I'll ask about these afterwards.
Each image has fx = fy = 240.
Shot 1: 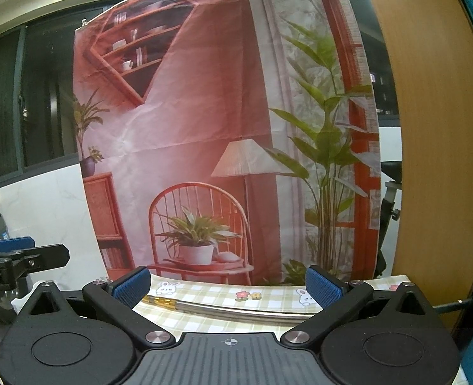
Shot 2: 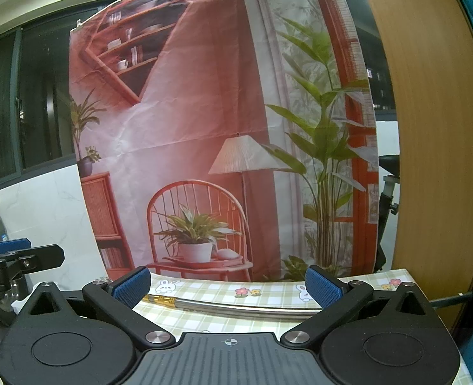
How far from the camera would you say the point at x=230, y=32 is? About 77.9 cm
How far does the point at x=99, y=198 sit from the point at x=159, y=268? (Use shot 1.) About 46.3 cm
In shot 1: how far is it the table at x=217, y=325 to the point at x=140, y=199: About 65.6 cm
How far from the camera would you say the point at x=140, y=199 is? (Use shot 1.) About 100.2 cm
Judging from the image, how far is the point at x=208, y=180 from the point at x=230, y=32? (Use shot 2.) About 60.5 cm
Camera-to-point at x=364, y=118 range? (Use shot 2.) About 78.7 cm
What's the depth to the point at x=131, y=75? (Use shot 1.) About 88.6 cm
